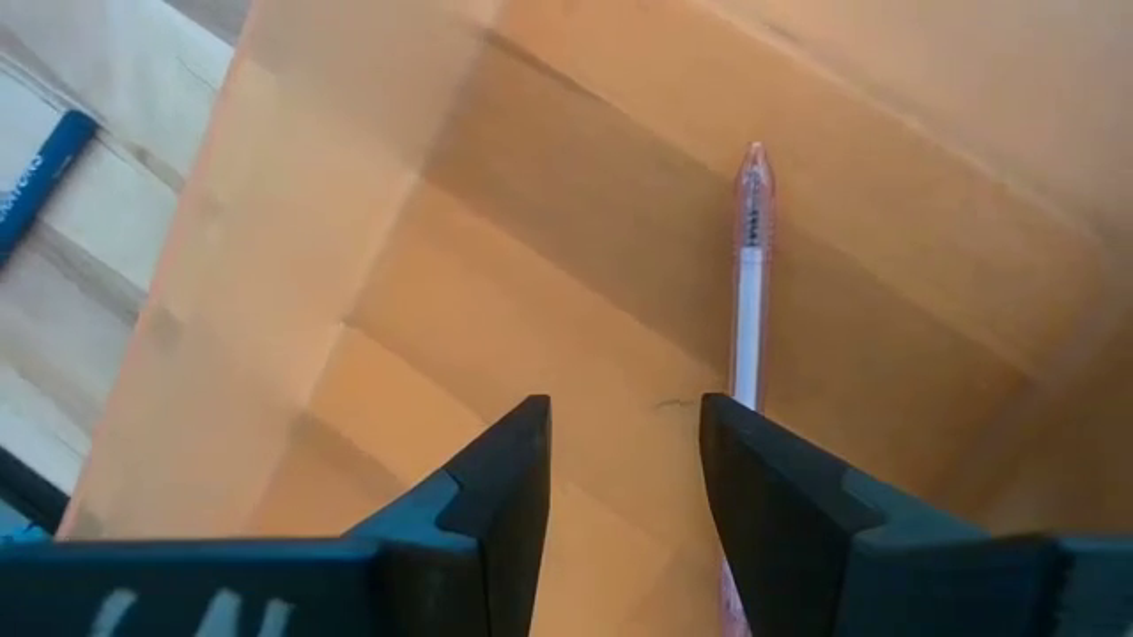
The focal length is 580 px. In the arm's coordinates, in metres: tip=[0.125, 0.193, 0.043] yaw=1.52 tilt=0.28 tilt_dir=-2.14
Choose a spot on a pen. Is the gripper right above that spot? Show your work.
Pen: pixel (747, 282)
Where the gripper would land: (664, 344)
Gap right in the picture ~ 0.021 m
Gap up in the picture ~ 0.019 m
Picture right, in the arm's axes = (cos(yaw), sin(yaw)) = (cos(1.52), sin(1.52)) = (0.051, 0.999)
Picture up, in the arm's axes = (-sin(yaw), cos(yaw)) = (-0.999, 0.051)
Move = gap right * picture right + gap up * picture up = 0.021 * (0.051, 0.999) + 0.019 * (-0.999, 0.051) = (-0.018, 0.022) m
New position = tip + move = (0.125, 0.193) + (-0.018, 0.022) = (0.107, 0.215) m
Distance to move = sqrt((-0.018)**2 + 0.022**2) = 0.028 m
Lined up (within 0.02 m)? 0.028 >= 0.02, so no
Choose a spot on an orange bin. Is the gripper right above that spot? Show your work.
Orange bin: pixel (354, 266)
Where the gripper would land: (664, 344)
Gap right in the picture ~ -0.095 m
Gap up in the picture ~ 0.019 m
Picture right, in the arm's axes = (cos(yaw), sin(yaw)) = (cos(1.52), sin(1.52)) = (0.051, 0.999)
Picture up, in the arm's axes = (-sin(yaw), cos(yaw)) = (-0.999, 0.051)
Move = gap right * picture right + gap up * picture up = -0.095 * (0.051, 0.999) + 0.019 * (-0.999, 0.051) = (-0.024, -0.094) m
New position = tip + move = (0.125, 0.193) + (-0.024, -0.094) = (0.101, 0.099) m
Distance to move = sqrt((-0.024)**2 + (-0.094)**2) = 0.097 m
Lined up (within 0.02 m)? 0.097 >= 0.02, so no
